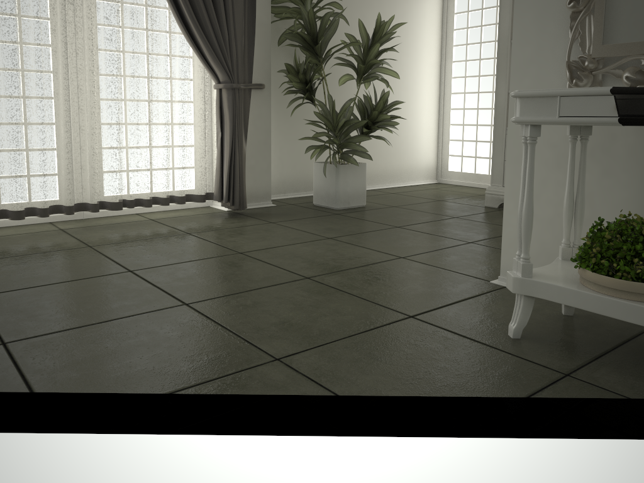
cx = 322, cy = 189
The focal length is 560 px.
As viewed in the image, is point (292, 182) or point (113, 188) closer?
point (113, 188)

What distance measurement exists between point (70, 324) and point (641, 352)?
1865 millimetres

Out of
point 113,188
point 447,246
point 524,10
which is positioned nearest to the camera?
point 524,10

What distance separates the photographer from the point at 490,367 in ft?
5.27

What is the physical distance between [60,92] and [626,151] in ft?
10.1

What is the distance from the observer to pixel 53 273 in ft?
8.25

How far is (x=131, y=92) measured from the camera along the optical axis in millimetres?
3655

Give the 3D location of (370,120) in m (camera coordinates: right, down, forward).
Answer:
(0.39, -0.55, 4.46)

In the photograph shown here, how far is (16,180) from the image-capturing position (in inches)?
128

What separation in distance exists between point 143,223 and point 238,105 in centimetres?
104

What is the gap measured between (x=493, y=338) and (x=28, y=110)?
2.94 meters

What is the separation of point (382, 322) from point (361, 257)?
92cm

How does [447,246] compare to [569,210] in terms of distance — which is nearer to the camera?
[569,210]

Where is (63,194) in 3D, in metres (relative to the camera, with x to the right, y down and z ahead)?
(-1.62, 0.04, 3.48)

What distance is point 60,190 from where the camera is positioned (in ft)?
11.5

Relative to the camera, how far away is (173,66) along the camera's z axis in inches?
153

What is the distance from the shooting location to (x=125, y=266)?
2643mm

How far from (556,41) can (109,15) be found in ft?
8.79

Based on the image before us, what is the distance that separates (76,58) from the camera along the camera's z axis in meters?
3.48

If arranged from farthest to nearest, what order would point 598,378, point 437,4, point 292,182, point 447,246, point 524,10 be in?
point 437,4 → point 292,182 → point 447,246 → point 524,10 → point 598,378

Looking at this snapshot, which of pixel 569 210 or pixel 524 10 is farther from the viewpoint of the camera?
pixel 524 10

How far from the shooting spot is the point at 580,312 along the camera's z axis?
208 centimetres

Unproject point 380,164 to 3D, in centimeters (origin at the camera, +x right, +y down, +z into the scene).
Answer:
(60, -25, 571)
